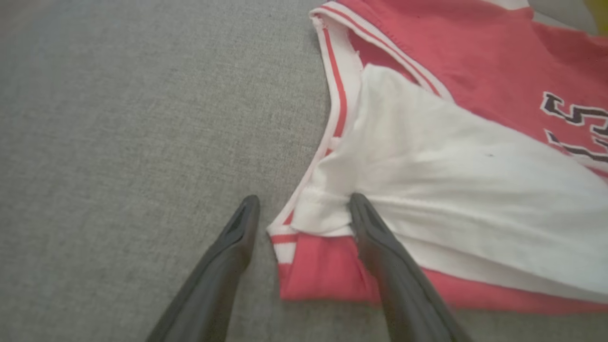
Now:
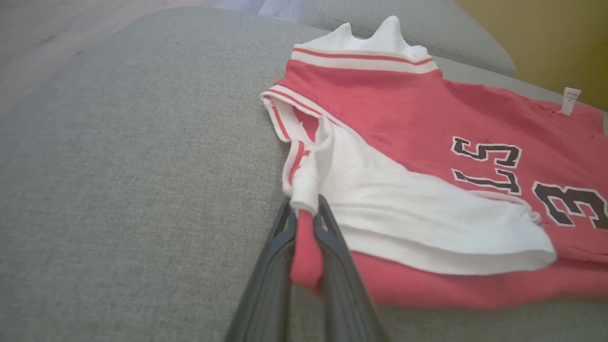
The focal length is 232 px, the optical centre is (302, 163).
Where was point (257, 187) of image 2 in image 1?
[302, 128]
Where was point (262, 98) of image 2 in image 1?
[311, 16]
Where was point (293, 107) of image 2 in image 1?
[350, 31]
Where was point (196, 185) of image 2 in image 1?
[228, 118]
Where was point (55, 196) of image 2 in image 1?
[62, 117]
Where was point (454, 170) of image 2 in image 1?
[547, 131]
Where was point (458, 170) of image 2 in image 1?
[551, 132]
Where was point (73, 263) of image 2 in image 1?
[80, 197]
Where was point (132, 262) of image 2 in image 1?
[149, 202]
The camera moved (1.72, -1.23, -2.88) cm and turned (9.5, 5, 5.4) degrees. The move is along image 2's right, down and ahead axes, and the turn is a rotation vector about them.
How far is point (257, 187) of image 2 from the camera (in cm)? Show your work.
In image 1: (302, 128)
Lens distortion: small
Corrected for the turn = (302, 128) rotated by (-9.5, -5, -5.4) degrees = (280, 168)
Parallax in x = 280 - 257 = 23 px
Pixels from centre = 280 - 302 = -22 px
Depth = (focal length * move right - pixels from centre * move ahead) / parallax = (232 * 1.72 - (-22) * (-2.88)) / 23 = (399.04 - 63.36) / 23 = 335.68 / 23 = 14.6 cm
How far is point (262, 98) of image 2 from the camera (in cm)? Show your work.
In image 1: (311, 16)
Lens distortion: small
Corrected for the turn = (311, 16) rotated by (-9.5, -5, -5.4) degrees = (280, 66)
Parallax in y = 66 - 98 = -32 px
Pixels from centre = 66 - 163 = -97 px
Depth = (focal length * move down - pixels from centre * move ahead) / parallax = (232 * (-1.23) - (-97) * (-2.88)) / (-32) = (-285.36 - 279.36) / (-32) = -564.72 / (-32) = 17.6 cm
